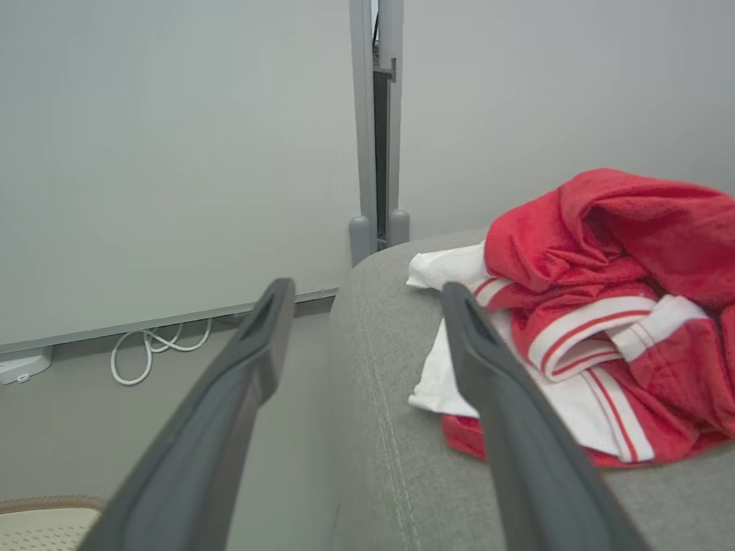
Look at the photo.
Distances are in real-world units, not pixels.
Q: Please determine how far apart pixel (702,154) and pixel (710,513) are.
A: 88.6 centimeters.
Q: Which one is closer up, pixel (27,102) or pixel (702,154)?
A: Pixel (27,102).
Q: For this image, determine the depth of pixel (241,55).
A: 51.4 centimeters.
Q: Depth estimate for pixel (710,513), please.
A: 17.1 centimeters.
